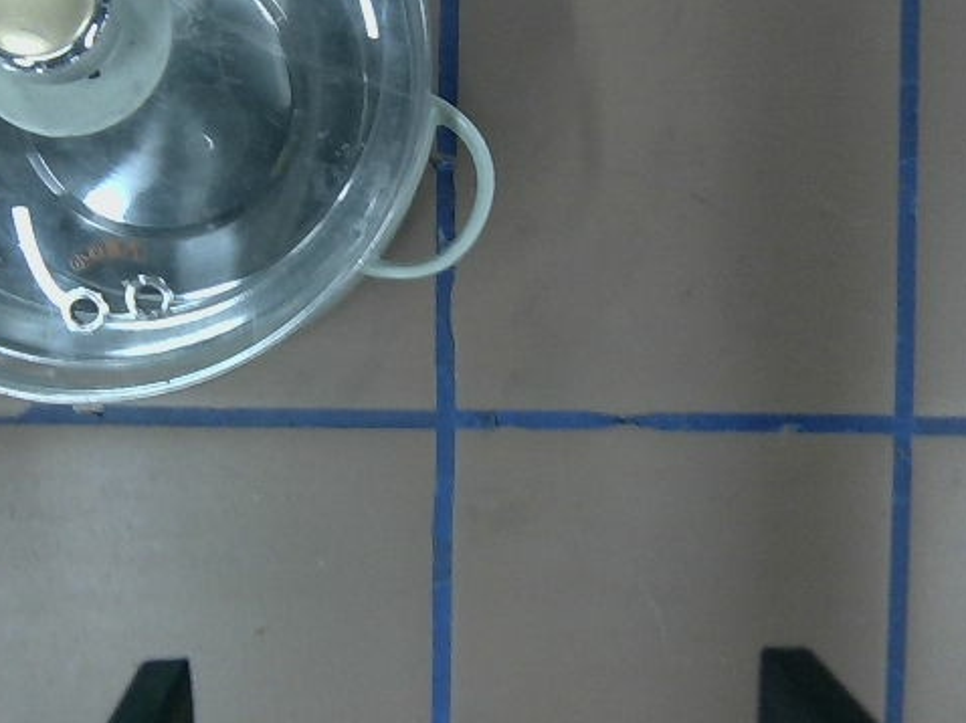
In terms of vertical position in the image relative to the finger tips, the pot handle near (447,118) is further up.
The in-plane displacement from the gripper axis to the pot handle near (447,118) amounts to 1 cm right and 12 cm up.
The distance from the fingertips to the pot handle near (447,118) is 25 cm.
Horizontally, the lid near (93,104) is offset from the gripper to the left.
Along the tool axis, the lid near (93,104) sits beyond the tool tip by 16 cm.
